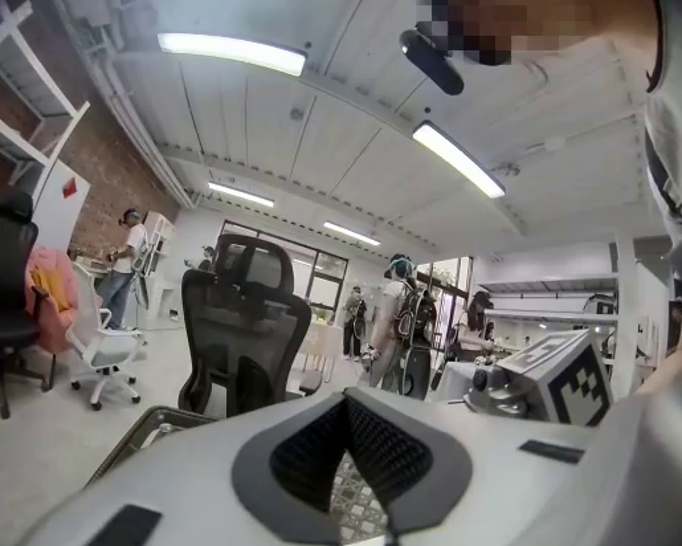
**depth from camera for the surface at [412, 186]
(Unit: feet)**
6.8 feet.

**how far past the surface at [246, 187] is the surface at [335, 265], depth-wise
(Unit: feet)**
3.0 feet.

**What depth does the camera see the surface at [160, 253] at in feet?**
7.8 feet.

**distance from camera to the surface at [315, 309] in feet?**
10.9 feet.

